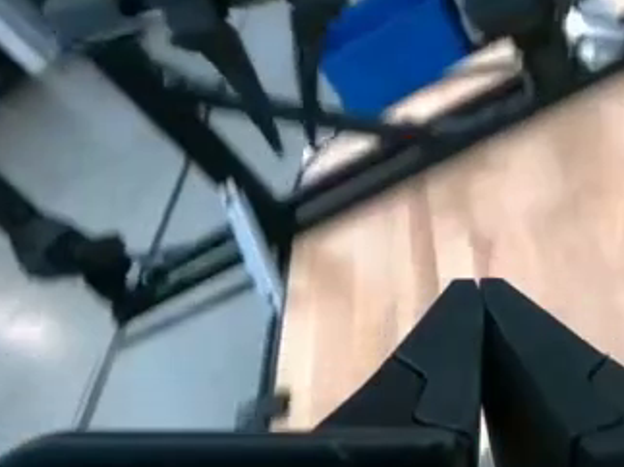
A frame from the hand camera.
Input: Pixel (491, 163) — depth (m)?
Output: 0.626 m
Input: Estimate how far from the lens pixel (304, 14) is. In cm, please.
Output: 30.1 cm
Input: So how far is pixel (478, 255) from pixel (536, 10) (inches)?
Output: 9.2 in
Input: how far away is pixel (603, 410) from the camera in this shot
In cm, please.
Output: 5.8 cm
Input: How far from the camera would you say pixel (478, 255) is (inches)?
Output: 21.7 in
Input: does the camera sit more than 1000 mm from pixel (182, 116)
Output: No
